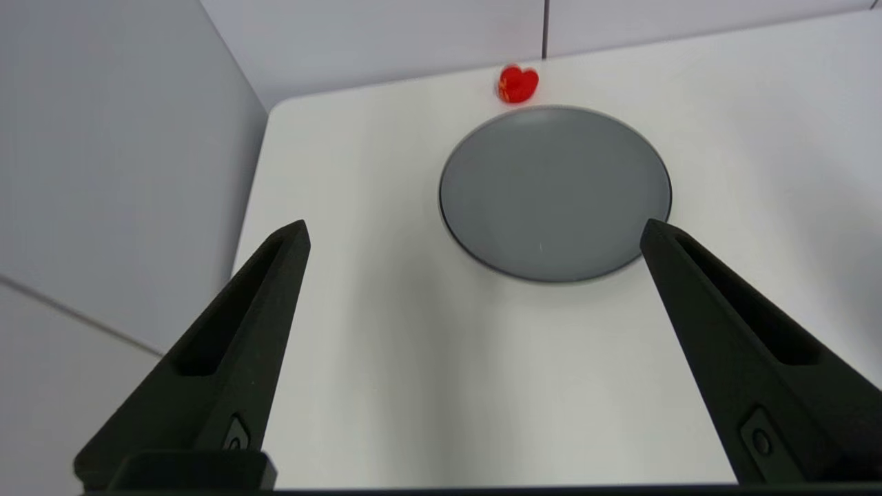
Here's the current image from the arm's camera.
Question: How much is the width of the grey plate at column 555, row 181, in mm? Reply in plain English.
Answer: The grey plate at column 555, row 181: about 224 mm.

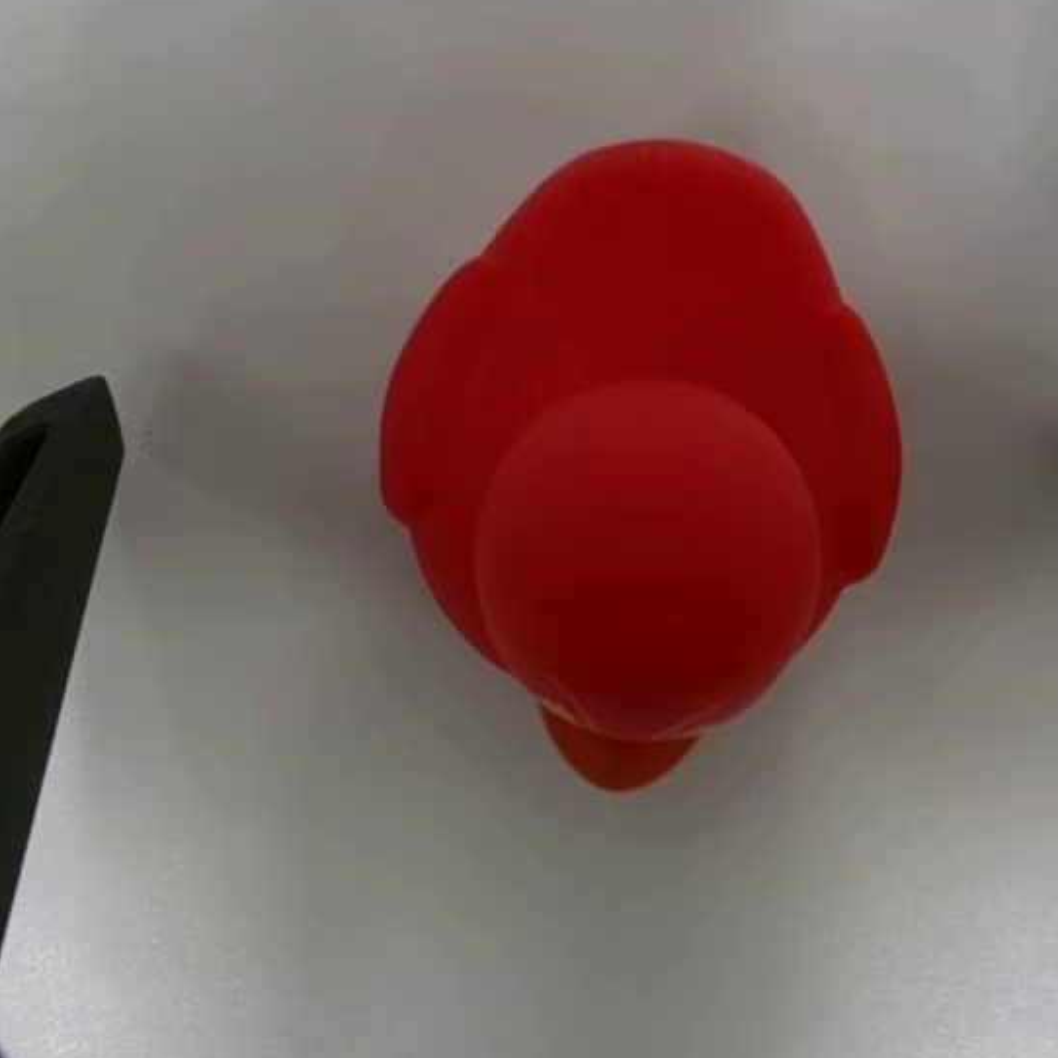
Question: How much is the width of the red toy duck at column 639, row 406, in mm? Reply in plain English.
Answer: The red toy duck at column 639, row 406: about 45 mm.

